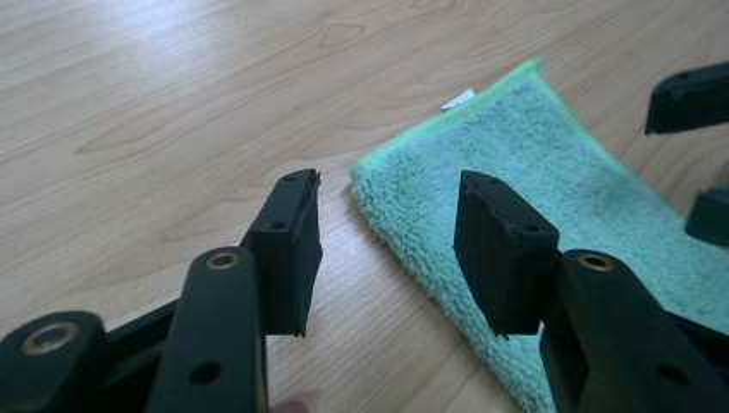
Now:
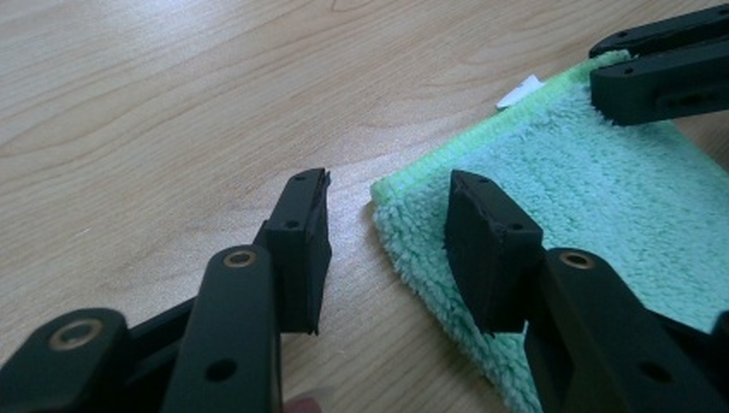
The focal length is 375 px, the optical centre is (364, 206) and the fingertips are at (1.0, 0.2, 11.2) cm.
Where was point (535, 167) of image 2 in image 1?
[469, 154]
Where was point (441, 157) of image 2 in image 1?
[396, 143]
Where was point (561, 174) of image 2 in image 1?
[487, 161]
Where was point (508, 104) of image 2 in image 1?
[450, 106]
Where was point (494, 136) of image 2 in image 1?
[436, 130]
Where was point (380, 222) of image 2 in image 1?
[356, 193]
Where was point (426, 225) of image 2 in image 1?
[388, 190]
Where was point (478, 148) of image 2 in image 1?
[424, 137]
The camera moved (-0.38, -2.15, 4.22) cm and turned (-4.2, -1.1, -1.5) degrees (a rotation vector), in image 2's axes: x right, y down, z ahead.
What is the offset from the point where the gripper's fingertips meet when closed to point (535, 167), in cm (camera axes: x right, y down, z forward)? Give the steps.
Match in image 1: (469, 154)
Lens distortion: small
With the camera's turn undone = (469, 154) rotated by (4.2, 1.1, 1.5) degrees = (480, 128)
Shift in x = 480 - 535 = -55 px
Pixels from centre = 480 - 364 = 116 px
Depth = (focal length * move right - pixels from centre * move ahead) / shift = (375 * (-0.38) - 116 * 4.22) / (-55) = (-142.5 - 489.52) / (-55) = -632.02 / (-55) = 11.5 cm
Right of the camera = (x - centre x) * depth / focal length = (535 - 364) * 11.5 / 375 = 5.2 cm
Down from the camera = (y - centre y) * depth / focal length = (167 - 206) * 11.5 / 375 = -1.2 cm
Offset = (right, down, depth) - fingertips = (5.2, -1.2, 11.5) - (1.0, 0.2, 11.2) = (4.2, -1.4, 0.3) cm
Between the fingers? maybe
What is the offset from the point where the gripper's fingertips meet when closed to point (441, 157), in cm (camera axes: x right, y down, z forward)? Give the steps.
Match in image 1: (396, 143)
Lens distortion: small
With the camera's turn undone = (396, 143) rotated by (4.2, 1.1, 1.5) degrees = (406, 115)
Shift in y = 115 - 157 = -42 px
Pixels from centre = 115 - 206 = -91 px
Depth = (focal length * move down - pixels from centre * move ahead) / shift = (375 * (-2.15) - (-91) * 4.22) / (-42) = (-806.25 - (-384.02)) / (-42) = -422.23 / (-42) = 10.1 cm
Right of the camera = (x - centre x) * depth / focal length = (441 - 364) * 10.1 / 375 = 2.1 cm
Down from the camera = (y - centre y) * depth / focal length = (157 - 206) * 10.1 / 375 = -1.3 cm
Offset = (right, down, depth) - fingertips = (2.1, -1.3, 10.1) - (1.0, 0.2, 11.2) = (1.1, -1.5, -1.1) cm
Between the fingers? maybe
